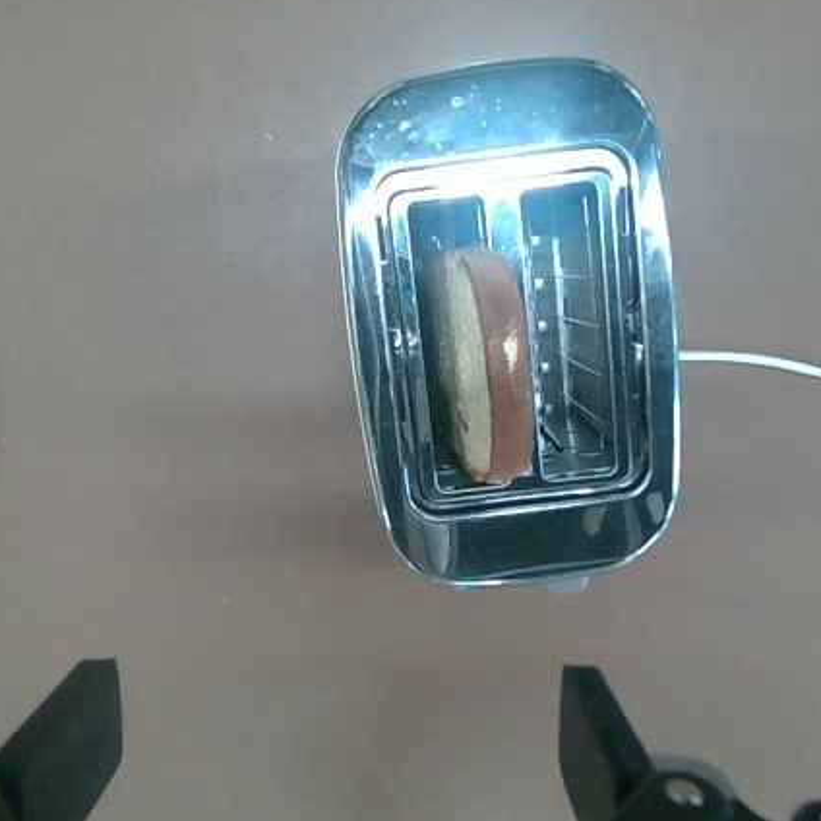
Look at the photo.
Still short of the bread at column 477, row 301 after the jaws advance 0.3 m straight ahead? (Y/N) N
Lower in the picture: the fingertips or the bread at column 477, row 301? the fingertips
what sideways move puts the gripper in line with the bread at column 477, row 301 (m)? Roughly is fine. 0.04 m right
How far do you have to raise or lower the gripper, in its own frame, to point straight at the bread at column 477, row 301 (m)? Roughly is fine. 0.09 m up
